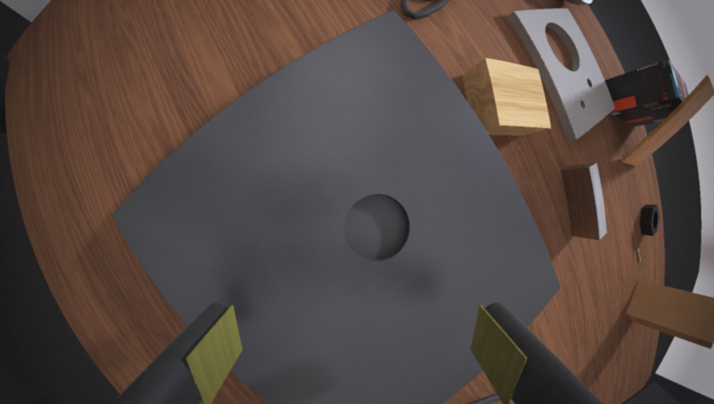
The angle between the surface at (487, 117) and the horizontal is 90 degrees.
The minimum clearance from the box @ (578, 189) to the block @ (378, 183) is 64 millimetres.
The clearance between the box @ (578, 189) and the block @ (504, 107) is 52 millimetres.
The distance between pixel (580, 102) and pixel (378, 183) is 229 millimetres.
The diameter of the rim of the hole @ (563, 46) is 54 millimetres.
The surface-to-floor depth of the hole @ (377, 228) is 6 millimetres.
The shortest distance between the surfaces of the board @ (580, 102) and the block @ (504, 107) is 41 millimetres.
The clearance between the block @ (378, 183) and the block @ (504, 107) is 16 millimetres.
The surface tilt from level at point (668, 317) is 90 degrees.
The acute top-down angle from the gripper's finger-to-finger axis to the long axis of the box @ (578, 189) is 70 degrees.
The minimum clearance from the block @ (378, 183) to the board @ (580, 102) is 110 millimetres.
